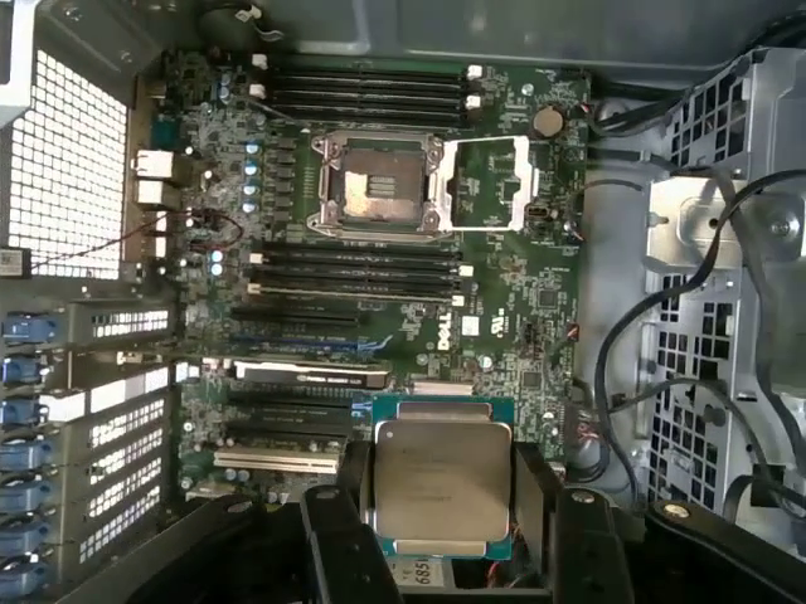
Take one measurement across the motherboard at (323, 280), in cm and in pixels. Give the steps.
Actual size ≈ 28.6 cm
Edge pixels: (177, 275), (576, 291)
Size in pixels = √((576 − 177)² + (291 − 275)²) = 399 px
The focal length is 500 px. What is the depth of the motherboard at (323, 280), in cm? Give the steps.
Depth = focal length × actual size ÷ size in pixels = 500 × 28.6 ÷ 399 = 35.8 cm
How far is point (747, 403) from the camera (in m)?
0.272
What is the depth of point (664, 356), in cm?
35.3
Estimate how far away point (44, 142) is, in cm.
24.9
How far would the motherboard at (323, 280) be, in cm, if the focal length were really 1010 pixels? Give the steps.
Depth = focal length × actual size ÷ size in pixels = 1010 × 28.6 ÷ 399 = 72.4 cm
